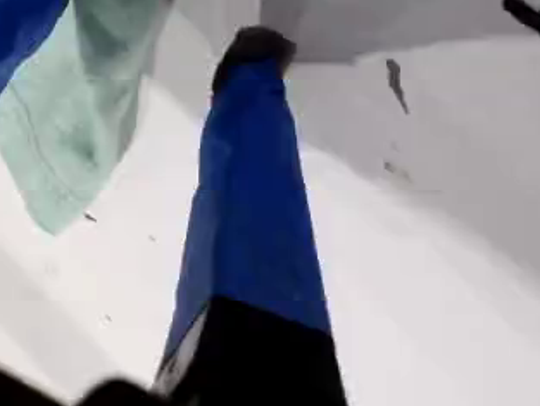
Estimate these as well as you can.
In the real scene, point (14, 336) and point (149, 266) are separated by 81 millimeters, point to point.
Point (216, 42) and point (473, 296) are 75 millimeters apart.
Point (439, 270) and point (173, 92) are 69 millimeters apart.
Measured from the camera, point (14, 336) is 281 millimeters away.
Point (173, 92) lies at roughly 187 millimeters from the camera.
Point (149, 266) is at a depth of 225 millimeters.
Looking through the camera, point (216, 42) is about 173 millimeters away.
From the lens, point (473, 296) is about 180 millimeters away.
